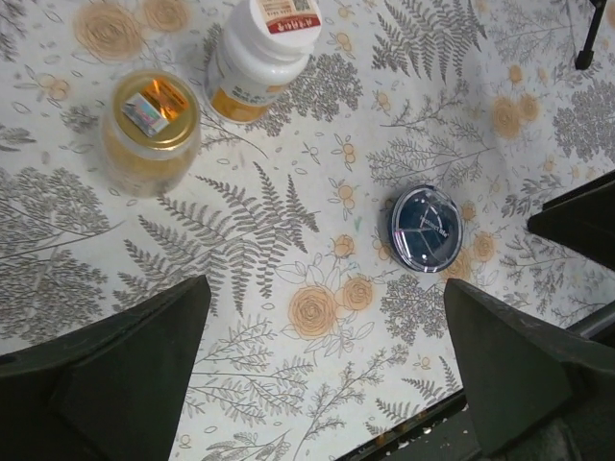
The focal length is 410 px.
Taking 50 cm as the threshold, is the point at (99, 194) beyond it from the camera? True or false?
false
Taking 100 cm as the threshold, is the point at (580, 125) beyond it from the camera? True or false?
false
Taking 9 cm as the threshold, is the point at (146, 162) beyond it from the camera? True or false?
true
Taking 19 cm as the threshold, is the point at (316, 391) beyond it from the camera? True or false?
true
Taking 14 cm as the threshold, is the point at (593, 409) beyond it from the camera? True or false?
false
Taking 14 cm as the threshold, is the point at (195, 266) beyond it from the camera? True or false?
true
